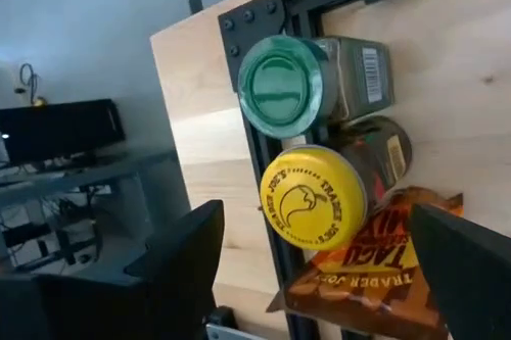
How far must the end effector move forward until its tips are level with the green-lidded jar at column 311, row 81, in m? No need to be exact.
0.04 m
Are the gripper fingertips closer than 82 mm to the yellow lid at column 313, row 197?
Yes
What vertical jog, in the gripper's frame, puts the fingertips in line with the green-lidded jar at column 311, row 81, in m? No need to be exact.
Up by 0.04 m
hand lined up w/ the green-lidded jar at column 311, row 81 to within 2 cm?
No
